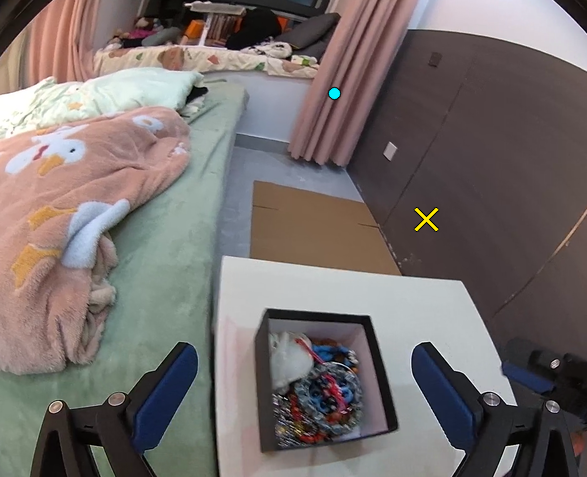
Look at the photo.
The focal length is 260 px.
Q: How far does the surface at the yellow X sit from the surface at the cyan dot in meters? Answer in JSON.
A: {"answer_m": 0.891}
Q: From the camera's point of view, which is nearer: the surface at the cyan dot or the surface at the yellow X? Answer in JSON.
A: {"answer": "surface at the yellow X"}
